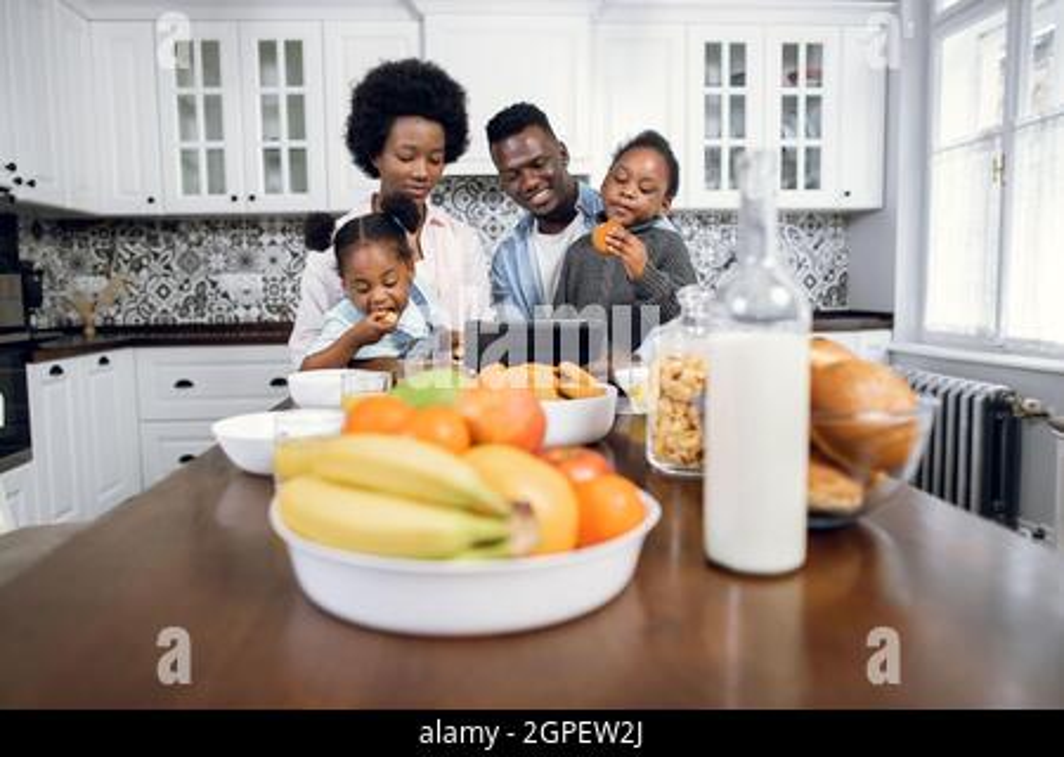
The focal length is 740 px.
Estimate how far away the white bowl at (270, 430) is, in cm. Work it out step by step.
Edge pixels: (212, 436), (342, 425)
Physical size ≈ 15.1 cm
Apparent size = sqrt((342 - 212)^2 + (436 - 425)^2) = 130 px
Distance = focal length * physical size / apparent size = 740 * 15.1 / 130 = 86.0 cm
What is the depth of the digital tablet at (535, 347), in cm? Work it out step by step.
Edge pixels: (465, 345), (605, 343)
Physical size ≈ 27.3 cm
Apparent size = sqrt((605 - 465)^2 + (345 - 343)^2) = 140 px
Distance = focal length * physical size / apparent size = 740 * 27.3 / 140 = 144.3 cm
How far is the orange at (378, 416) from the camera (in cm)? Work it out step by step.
Edge pixels: (345, 413), (413, 413)
Physical size ≈ 5.2 cm
Apparent size = 413 - 345 = 68 px
Distance = focal length * physical size / apparent size = 740 * 5.2 / 68 = 56.6 cm
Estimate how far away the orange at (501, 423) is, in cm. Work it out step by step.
Edge pixels: (462, 417), (546, 417)
Physical size ≈ 6.6 cm
Apparent size = 546 - 462 = 84 px
Distance = focal length * physical size / apparent size = 740 * 6.6 / 84 = 58.1 cm
